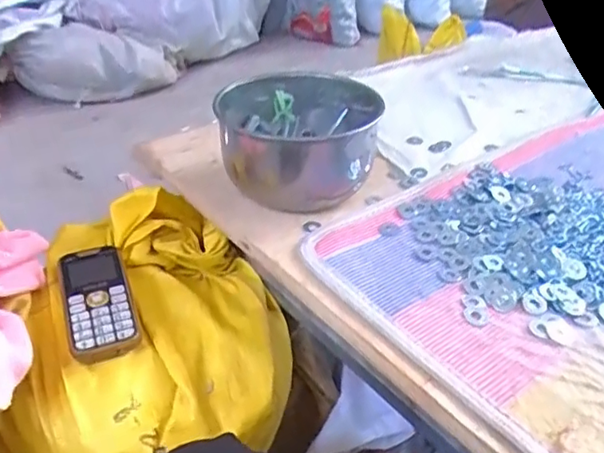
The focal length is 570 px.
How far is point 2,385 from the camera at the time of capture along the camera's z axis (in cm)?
41.7

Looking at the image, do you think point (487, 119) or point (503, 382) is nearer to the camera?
point (503, 382)

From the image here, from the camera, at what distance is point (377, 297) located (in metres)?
0.46

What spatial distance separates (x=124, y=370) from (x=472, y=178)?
1.331 ft

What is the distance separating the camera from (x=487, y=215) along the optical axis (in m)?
0.56

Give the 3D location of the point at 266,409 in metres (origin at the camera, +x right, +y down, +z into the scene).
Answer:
(-0.031, 0.158, 0.494)

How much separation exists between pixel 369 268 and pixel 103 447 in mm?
260

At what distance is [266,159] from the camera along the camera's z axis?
0.59 meters

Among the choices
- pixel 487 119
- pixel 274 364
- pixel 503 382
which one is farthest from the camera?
pixel 487 119

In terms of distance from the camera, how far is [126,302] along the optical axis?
0.51 metres

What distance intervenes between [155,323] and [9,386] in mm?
144

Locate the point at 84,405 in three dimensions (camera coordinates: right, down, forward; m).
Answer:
(-0.175, 0.144, 0.462)

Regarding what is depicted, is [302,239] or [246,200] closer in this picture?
[302,239]

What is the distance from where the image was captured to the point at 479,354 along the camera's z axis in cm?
41.6

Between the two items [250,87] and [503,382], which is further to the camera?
[250,87]

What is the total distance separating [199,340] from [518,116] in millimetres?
555

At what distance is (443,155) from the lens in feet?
2.27

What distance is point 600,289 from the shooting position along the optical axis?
47.1 cm

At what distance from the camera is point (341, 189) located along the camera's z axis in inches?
22.53

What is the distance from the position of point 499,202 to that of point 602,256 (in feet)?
0.39

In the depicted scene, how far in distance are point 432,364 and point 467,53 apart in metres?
0.76

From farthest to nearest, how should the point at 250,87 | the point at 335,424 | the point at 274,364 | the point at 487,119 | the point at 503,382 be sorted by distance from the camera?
the point at 487,119
the point at 250,87
the point at 335,424
the point at 274,364
the point at 503,382

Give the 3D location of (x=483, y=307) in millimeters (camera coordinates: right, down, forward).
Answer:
(145, 65, 457)
